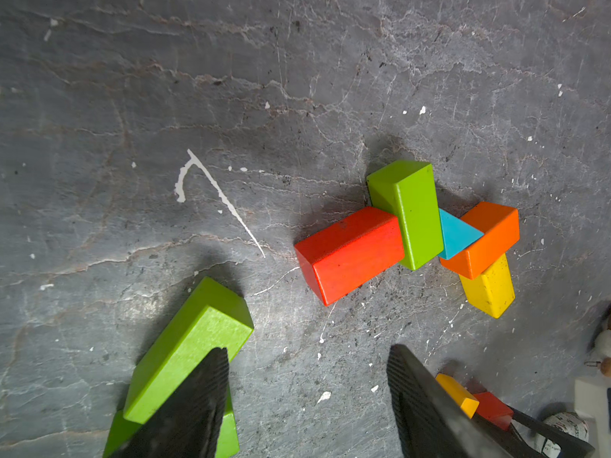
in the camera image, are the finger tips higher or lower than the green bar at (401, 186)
lower
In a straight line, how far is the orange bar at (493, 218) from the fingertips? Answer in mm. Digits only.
188
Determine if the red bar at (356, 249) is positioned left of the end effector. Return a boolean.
false
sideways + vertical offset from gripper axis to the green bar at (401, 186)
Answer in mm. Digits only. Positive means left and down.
-54, -38
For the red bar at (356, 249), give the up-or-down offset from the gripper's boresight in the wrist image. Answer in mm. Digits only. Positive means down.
-10
